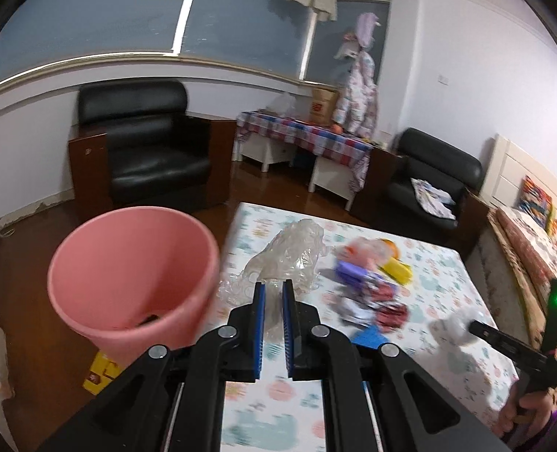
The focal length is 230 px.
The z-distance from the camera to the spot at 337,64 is 192.6 centimeters.
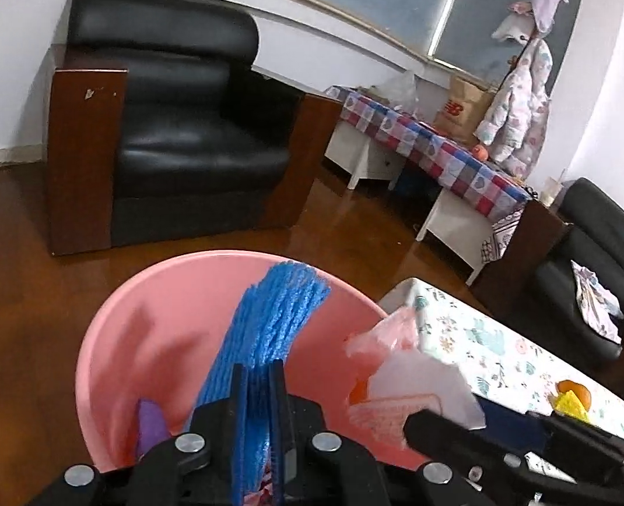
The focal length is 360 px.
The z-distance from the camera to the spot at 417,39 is 213.2 centimeters.
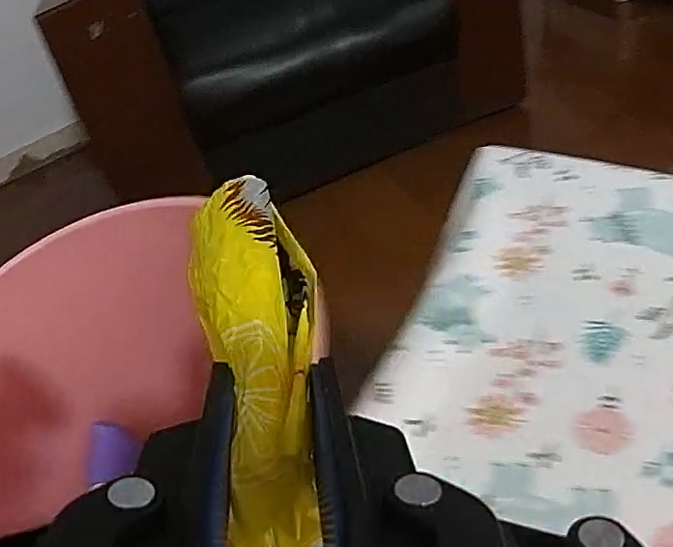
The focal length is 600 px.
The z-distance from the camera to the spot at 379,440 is 9.7 centimeters.
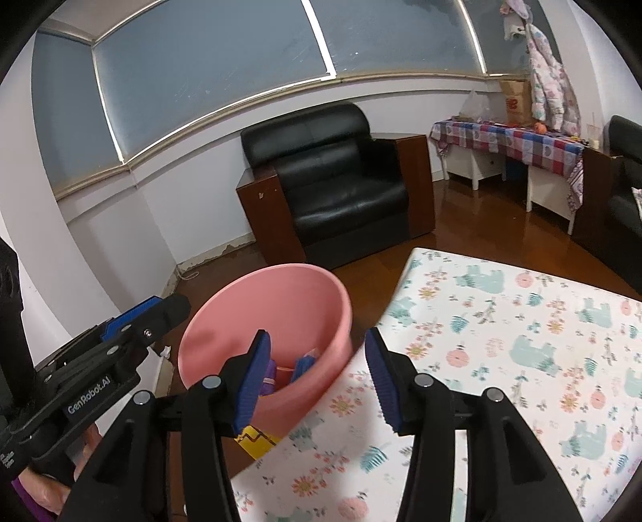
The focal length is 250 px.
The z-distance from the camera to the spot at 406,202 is 107.5 centimeters.
